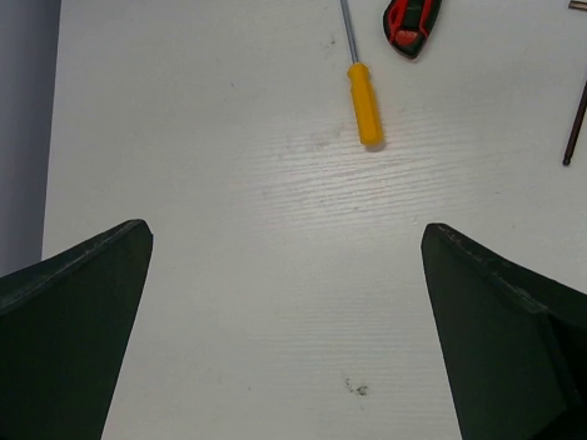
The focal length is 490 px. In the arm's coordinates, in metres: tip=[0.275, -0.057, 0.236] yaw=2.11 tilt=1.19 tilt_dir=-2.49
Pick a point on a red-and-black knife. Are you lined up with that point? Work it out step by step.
Red-and-black knife: at (409, 18)
Going straight down, the gripper lands at: (374, 286)
Gap right in the image ≈ 0.038 m
Gap up in the image ≈ 0.203 m
Image right, in the arm's axes = (cos(yaw), sin(yaw)) = (cos(2.11), sin(2.11)) = (-0.513, 0.858)
Image up, in the arm's axes = (-sin(yaw), cos(yaw)) = (-0.858, -0.513)
Move = gap right × image right + gap up × image up = 0.038 × (-0.513, 0.858) + 0.203 × (-0.858, -0.513) = (-0.194, -0.072) m
New position = tip + move = (0.275, -0.057) + (-0.194, -0.072) = (0.081, -0.129) m
Distance to move = √((-0.194)² + (-0.072)²) = 0.207 m
Lined up (within 0.02 m)? 0.207 ≥ 0.02, so no
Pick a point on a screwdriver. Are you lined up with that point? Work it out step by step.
Screwdriver: at (371, 130)
Going straight down, the gripper lands at: (374, 286)
Gap right in the image ≈ 0.004 m
Gap up in the image ≈ 0.114 m
Image right, in the arm's axes = (cos(yaw), sin(yaw)) = (cos(2.11), sin(2.11)) = (-0.513, 0.858)
Image up, in the arm's axes = (-sin(yaw), cos(yaw)) = (-0.858, -0.513)
Move = gap right × image right + gap up × image up = 0.004 × (-0.513, 0.858) + 0.114 × (-0.858, -0.513) = (-0.100, -0.055) m
New position = tip + move = (0.275, -0.057) + (-0.100, -0.055) = (0.175, -0.112) m
Distance to move = √((-0.100)² + (-0.055)²) = 0.114 m
Lined up (within 0.02 m)? 0.114 ≥ 0.02, so no
